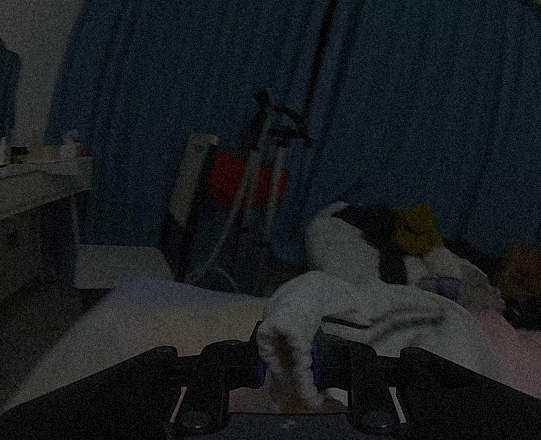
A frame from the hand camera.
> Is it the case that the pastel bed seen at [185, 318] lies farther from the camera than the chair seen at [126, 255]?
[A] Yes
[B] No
[B] No
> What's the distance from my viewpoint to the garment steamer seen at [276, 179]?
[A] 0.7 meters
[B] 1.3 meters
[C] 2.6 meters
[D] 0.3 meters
[B] 1.3 meters
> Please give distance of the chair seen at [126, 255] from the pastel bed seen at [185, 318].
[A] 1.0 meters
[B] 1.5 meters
[A] 1.0 meters
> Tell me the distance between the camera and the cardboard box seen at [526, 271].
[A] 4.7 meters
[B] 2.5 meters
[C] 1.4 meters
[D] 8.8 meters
[C] 1.4 meters
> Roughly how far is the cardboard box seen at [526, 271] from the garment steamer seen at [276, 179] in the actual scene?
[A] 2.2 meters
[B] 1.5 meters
[B] 1.5 meters
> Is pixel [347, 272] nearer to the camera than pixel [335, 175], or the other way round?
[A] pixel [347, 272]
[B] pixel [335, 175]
[A] pixel [347, 272]
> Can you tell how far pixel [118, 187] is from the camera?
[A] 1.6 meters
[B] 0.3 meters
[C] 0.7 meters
[A] 1.6 meters
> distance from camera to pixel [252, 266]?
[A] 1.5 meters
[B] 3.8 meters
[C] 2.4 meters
[A] 1.5 meters
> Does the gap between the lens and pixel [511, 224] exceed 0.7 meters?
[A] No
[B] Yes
[B] Yes
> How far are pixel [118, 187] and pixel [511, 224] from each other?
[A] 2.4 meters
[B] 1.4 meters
[A] 2.4 meters
